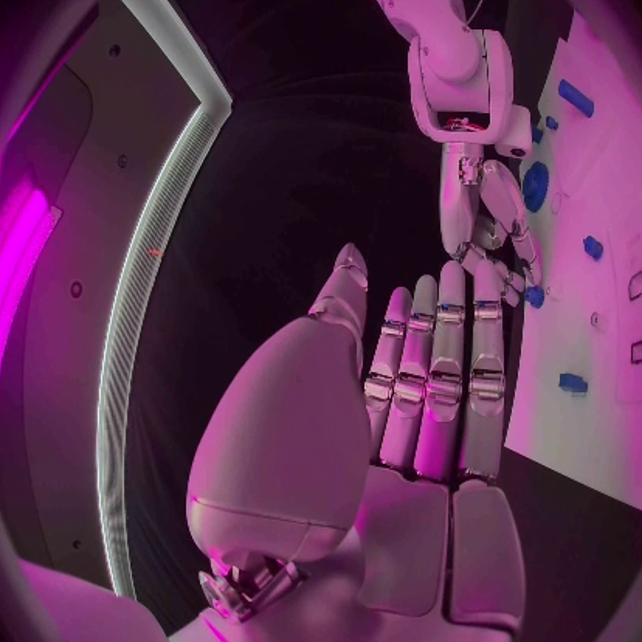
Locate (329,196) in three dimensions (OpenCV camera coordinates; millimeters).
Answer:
(28, -378, 758)

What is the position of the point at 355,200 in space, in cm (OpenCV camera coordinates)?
(12.0, -34.7, 71.6)

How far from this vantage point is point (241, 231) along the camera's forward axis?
85.6 cm

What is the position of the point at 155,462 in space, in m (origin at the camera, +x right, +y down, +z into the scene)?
(-0.774, 0.499, 0.722)

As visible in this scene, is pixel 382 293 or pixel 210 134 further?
pixel 210 134

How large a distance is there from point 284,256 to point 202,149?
1.139m

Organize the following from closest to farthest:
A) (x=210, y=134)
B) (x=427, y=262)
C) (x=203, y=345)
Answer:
(x=427, y=262), (x=203, y=345), (x=210, y=134)

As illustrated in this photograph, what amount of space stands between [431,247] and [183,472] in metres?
1.116

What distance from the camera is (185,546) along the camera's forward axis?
58.3 cm

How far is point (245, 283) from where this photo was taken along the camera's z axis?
0.775 m

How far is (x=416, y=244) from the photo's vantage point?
1.991ft

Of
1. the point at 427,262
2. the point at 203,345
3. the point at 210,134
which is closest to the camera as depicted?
the point at 427,262

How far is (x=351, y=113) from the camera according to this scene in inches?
34.16

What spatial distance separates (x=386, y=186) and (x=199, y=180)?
44.93 inches

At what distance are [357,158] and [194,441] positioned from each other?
1.091 m

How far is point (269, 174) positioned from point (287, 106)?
53.1 centimetres

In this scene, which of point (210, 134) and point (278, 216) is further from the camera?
point (210, 134)

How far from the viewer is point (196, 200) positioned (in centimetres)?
106.7

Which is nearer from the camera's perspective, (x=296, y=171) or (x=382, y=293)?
(x=382, y=293)

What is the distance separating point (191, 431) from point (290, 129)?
1.225 m

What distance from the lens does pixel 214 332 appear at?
2.515 feet

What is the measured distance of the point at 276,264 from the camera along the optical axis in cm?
74.9

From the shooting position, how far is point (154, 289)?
3.276ft
